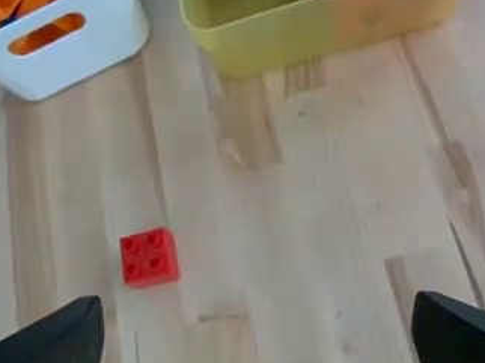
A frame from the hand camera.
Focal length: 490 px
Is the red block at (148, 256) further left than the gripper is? yes
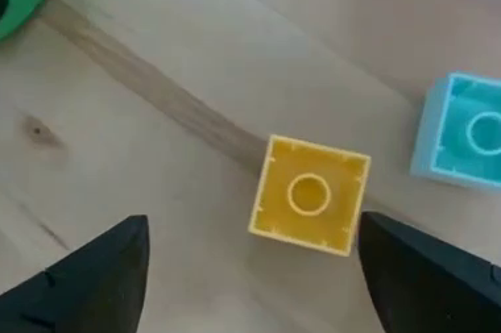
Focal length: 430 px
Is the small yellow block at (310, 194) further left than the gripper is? no
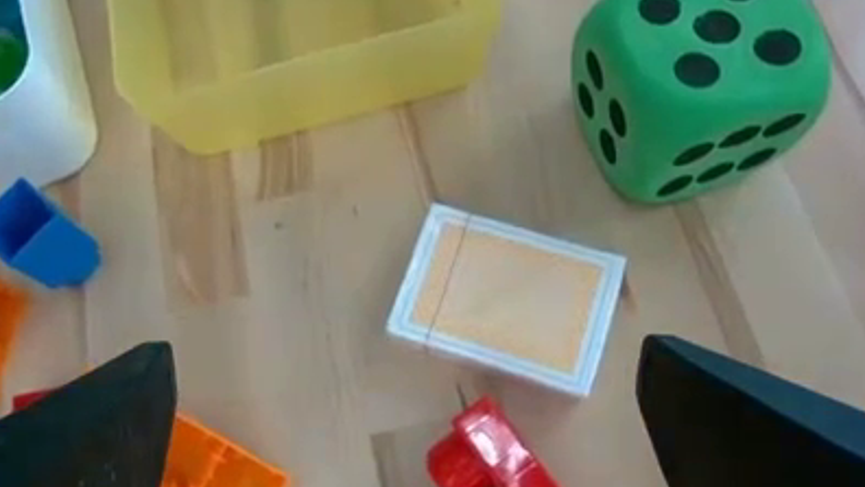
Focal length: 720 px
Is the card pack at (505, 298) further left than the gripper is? no
